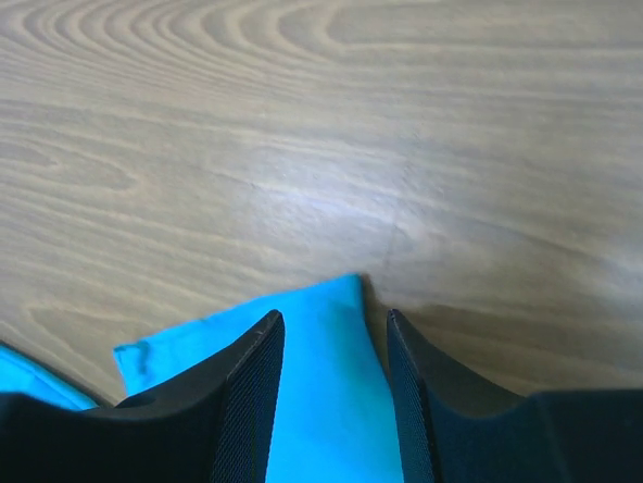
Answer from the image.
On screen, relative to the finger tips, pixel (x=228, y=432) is lower.
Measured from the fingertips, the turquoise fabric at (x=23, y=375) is 244 millimetres away.
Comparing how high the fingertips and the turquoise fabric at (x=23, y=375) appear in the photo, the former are higher.
